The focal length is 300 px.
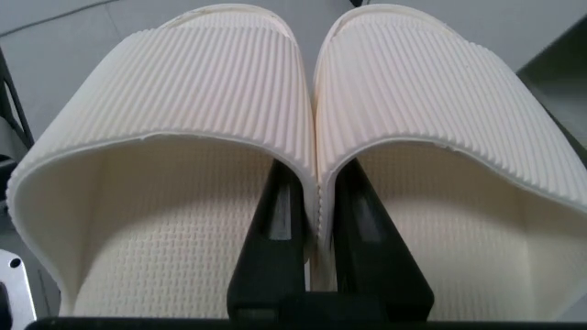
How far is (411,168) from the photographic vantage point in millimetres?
122

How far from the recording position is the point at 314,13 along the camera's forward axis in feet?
3.011

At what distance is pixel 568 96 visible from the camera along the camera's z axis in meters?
0.400

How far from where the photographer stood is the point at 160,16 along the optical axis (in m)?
0.845

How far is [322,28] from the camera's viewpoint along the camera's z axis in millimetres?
903

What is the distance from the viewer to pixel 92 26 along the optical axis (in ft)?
2.678
